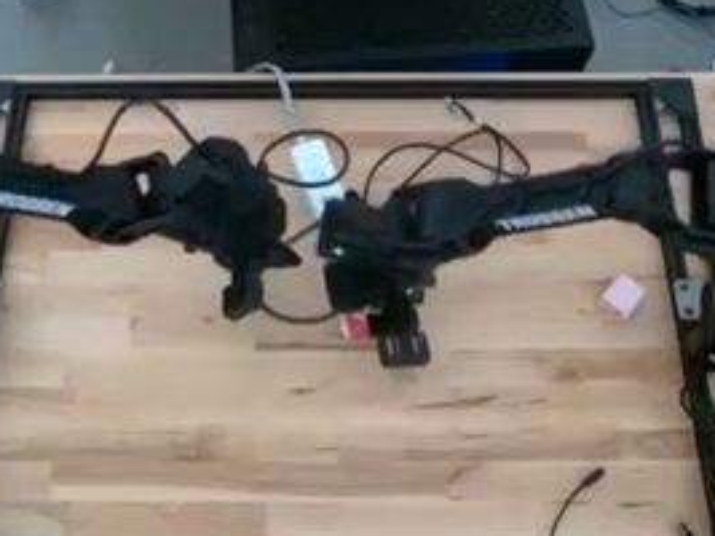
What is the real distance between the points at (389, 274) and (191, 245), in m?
0.219
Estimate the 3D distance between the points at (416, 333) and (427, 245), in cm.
16.0
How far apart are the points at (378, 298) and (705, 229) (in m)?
0.350
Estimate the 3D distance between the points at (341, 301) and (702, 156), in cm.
38.4
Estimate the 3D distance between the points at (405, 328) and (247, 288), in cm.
17.8
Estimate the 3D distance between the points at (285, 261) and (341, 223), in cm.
16.4
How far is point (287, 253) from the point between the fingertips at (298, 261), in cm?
2.2
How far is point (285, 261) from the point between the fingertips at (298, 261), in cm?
3.2
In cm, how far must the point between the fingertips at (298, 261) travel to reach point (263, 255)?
7.7
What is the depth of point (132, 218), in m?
0.845
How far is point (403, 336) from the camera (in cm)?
92.9
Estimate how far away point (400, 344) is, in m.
0.923
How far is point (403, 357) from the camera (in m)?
0.919
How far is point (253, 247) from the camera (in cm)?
95.6
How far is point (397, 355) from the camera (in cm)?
91.7
